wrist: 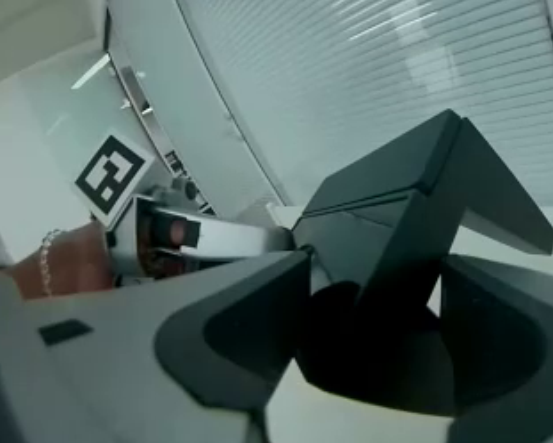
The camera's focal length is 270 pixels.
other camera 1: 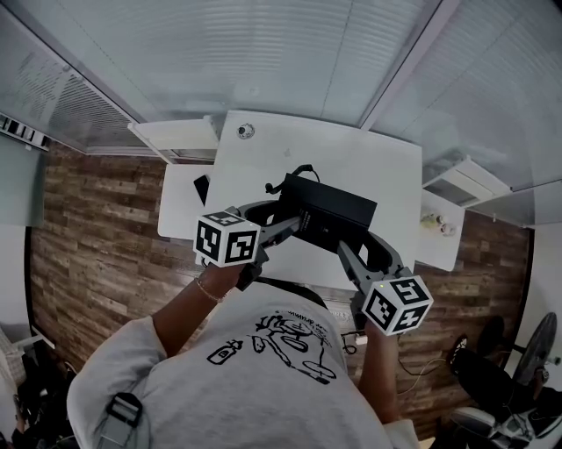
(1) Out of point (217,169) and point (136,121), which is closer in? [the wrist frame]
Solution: Point (217,169).
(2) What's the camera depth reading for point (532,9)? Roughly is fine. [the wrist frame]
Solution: Approximately 0.20 meters.
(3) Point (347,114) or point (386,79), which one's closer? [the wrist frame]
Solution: Point (386,79).
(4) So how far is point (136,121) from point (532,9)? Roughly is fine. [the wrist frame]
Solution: Approximately 3.23 meters.
